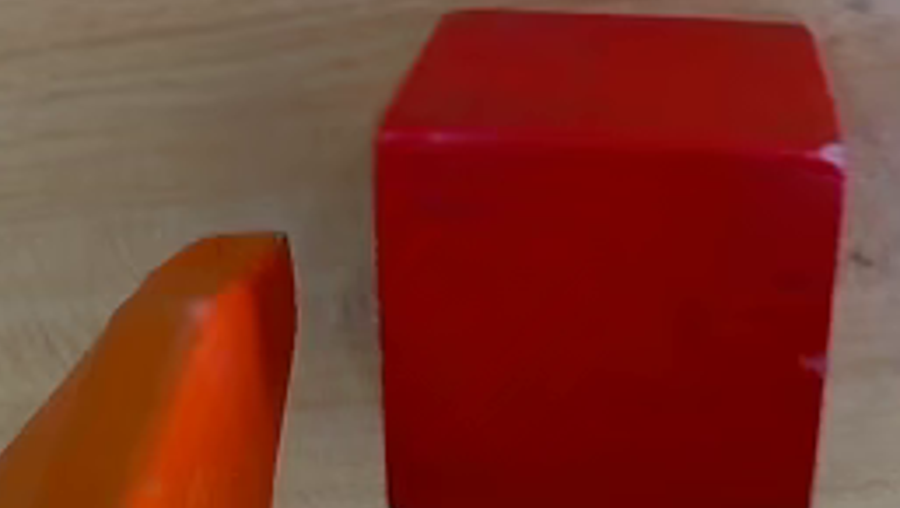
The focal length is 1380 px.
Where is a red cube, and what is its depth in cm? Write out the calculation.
Location: (604, 268)
Endpoints: (377, 263), (835, 285)
Apparent span = √((835 − 377)² + (285 − 263)²) = 459 px
Actual span ≈ 3.7 cm
Distance from the camera = focal length × actual span ÷ apparent span = 1380 × 3.7 ÷ 459 = 11.1 cm
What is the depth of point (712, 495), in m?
0.118
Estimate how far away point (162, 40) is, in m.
0.156
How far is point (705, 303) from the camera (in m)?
0.111
